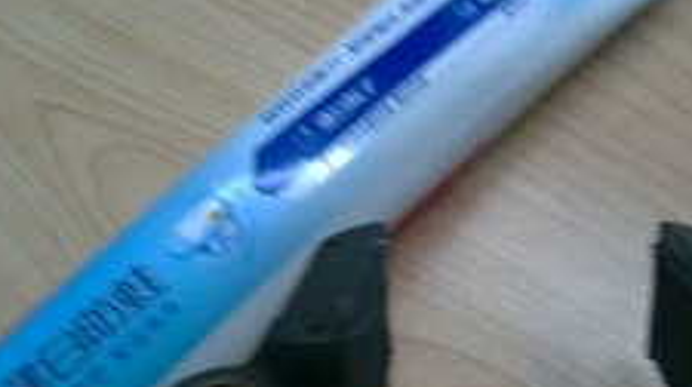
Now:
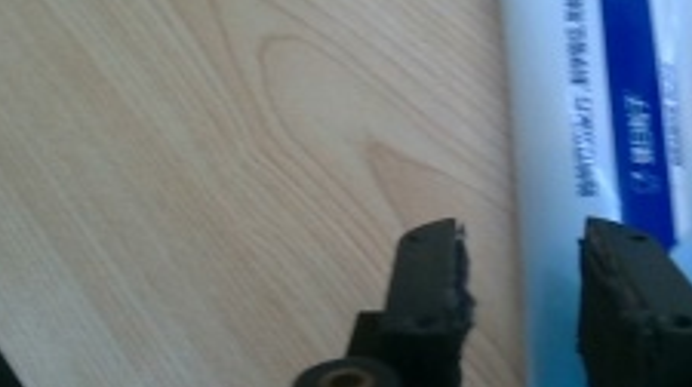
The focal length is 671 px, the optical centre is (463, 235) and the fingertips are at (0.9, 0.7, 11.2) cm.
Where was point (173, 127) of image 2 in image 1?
[10, 251]
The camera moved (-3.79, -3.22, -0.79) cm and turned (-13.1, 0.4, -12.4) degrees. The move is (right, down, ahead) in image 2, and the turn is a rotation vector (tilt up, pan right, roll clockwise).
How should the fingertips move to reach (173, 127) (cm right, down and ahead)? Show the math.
Match in image 1: (10, 251)
Lens distortion: small
Without the rotation = (10, 251) rotated by (13.1, -0.4, 12.4) degrees = (10, -7)
Disparity in x = 10 - 173 = -163 px
Pixels from centre = 10 - 463 = -453 px
Depth = (focal length × move right - pixels from centre × move ahead) / disparity = (671 × (-3.79) - (-453) × (-0.79)) / (-163) = (-2543.09 - 357.87) / (-163) = -2900.96 / (-163) = 17.8 cm
Right of the camera = (x - centre x) × depth / focal length = (173 - 463) × 17.8 / 671 = -7.7 cm
Down from the camera = (y - centre y) × depth / focal length = (127 - 235) × 17.8 / 671 = -2.9 cm
From the fingertips = (right, down, depth) - fingertips = (-7.7, -2.9, 17.8) - (0.9, 0.7, 11.2) = (-8.6, -3.6, 6.6) cm
If I closed now, would that point be between the fingertips? no
